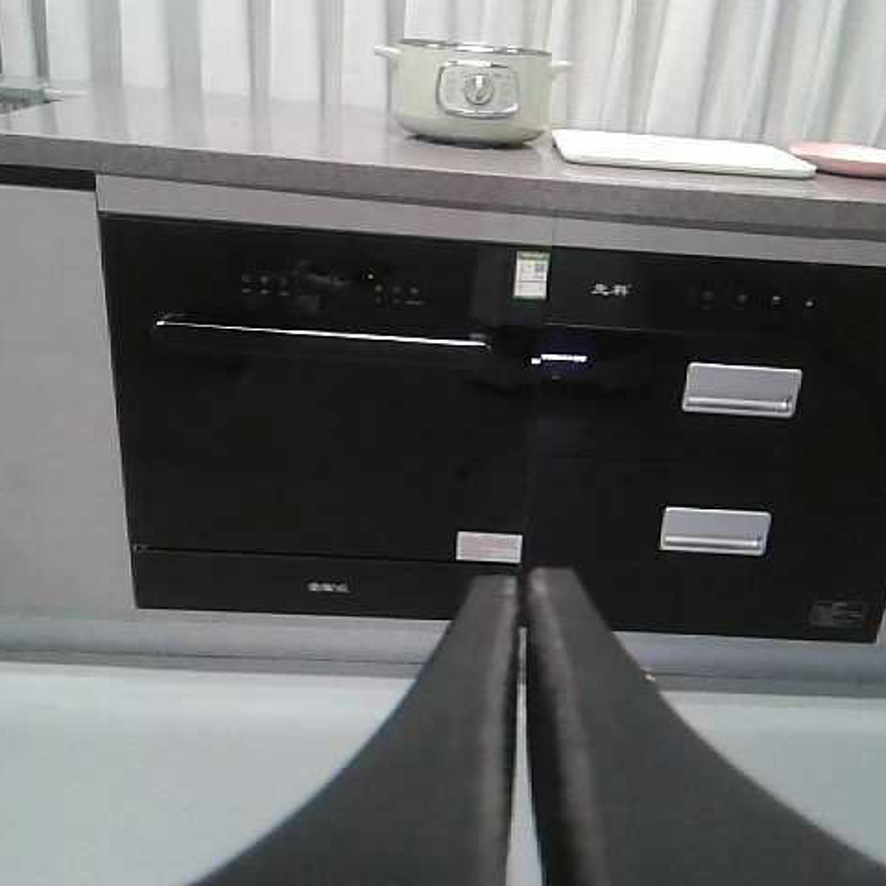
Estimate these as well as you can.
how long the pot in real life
About 0.23 m.
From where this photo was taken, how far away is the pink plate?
About 1.36 m.
